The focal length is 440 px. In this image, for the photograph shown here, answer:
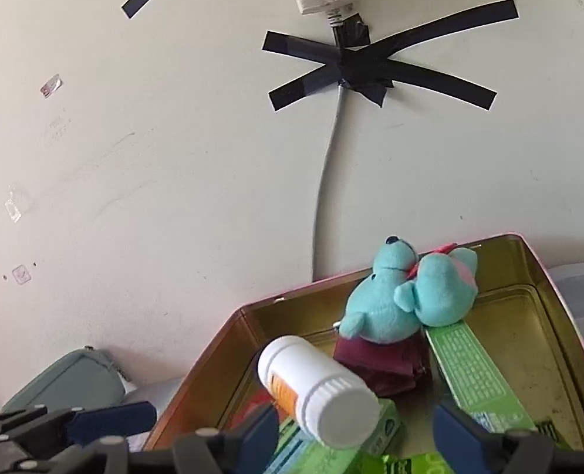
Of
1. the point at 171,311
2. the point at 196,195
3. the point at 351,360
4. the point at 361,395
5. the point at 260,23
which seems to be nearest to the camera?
the point at 361,395

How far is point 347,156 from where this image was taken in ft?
1.295

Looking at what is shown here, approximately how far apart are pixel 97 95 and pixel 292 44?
208 mm

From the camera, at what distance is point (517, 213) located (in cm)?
38.1

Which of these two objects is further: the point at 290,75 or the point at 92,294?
the point at 92,294

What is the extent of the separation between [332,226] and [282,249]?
5.7 centimetres

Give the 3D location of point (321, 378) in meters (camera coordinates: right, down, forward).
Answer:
(0.017, 0.086, 0.259)

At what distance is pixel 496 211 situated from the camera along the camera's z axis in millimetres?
386

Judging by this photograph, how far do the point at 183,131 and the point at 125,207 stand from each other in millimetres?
110

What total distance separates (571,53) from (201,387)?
45.5 centimetres

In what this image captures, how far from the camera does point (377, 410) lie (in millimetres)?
253

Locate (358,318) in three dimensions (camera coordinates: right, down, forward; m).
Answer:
(0.048, 0.059, 0.312)

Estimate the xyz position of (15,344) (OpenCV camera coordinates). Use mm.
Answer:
(-448, 145, 586)

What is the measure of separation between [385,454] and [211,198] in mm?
289

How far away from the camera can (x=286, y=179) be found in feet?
1.359

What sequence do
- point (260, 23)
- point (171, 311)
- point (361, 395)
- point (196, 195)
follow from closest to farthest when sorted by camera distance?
point (361, 395), point (260, 23), point (196, 195), point (171, 311)

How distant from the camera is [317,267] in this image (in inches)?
17.39

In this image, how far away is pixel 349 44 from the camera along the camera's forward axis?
1.161ft

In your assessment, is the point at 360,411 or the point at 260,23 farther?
the point at 260,23

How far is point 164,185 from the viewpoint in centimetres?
43.9

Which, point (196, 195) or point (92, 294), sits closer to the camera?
point (196, 195)

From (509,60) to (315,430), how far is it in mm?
339

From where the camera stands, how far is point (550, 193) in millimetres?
367
